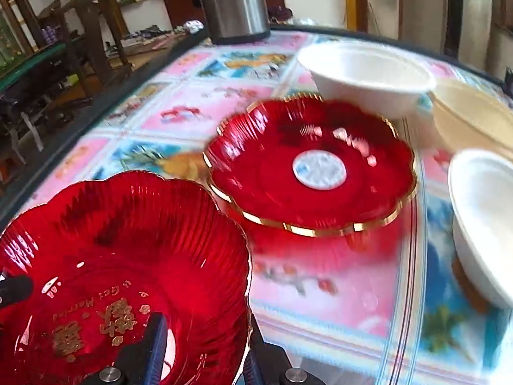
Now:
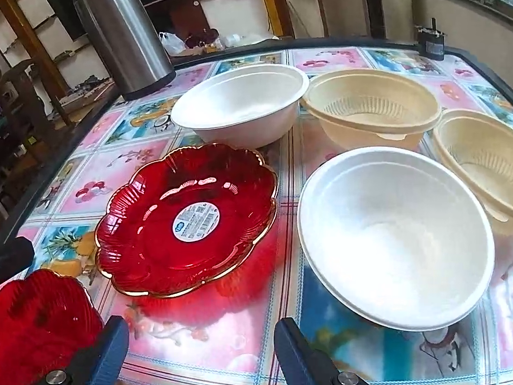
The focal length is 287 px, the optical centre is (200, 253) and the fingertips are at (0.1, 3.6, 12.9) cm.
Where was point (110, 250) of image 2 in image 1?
[226, 172]
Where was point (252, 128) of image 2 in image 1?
[379, 99]
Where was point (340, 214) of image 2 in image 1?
[471, 205]
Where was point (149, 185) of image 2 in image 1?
[269, 120]
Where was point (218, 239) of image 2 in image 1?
[347, 193]
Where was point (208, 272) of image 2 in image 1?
[342, 222]
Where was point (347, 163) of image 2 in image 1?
[481, 162]
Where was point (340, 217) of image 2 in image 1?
[471, 208]
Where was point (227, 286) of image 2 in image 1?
[357, 241]
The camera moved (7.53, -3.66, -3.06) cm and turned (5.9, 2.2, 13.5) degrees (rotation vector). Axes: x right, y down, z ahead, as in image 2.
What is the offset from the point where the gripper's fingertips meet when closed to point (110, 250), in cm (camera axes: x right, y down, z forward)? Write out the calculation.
Match in image 1: (226, 172)
Lens distortion: small
Corrected for the turn = (226, 172) rotated by (-5.9, -2.2, -13.5) degrees = (199, 201)
Shift in x = 199 - 110 = 89 px
Pixels from centre = 199 - 200 = -1 px
Depth = (focal length * move right - pixels from centre * move ahead) / shift = (287 * 7.53 - (-1) * (-3.06)) / 89 = (2161.11 - 3.06) / 89 = 2158.05 / 89 = 24.2 cm
Right of the camera ~ -7.9 cm
Down from the camera ~ -0.3 cm
Offset = (right, down, depth) - fingertips = (-7.9, -0.3, 24.2) - (0.1, 3.6, 12.9) = (-8.0, -3.9, 11.3) cm
Between the fingers? no
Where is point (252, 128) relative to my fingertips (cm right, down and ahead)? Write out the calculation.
Match in image 1: (379, 99)
Lens distortion: too large to triangulate
Depth ~ 23.0 cm
Right of the camera ~ 4.5 cm
Down from the camera ~ -11.0 cm
Offset = (right, down, depth) - fingertips = (4.5, -11.0, 23.0) - (0.1, 3.6, 12.9) = (4.4, -14.6, 10.1) cm
Between the fingers? no
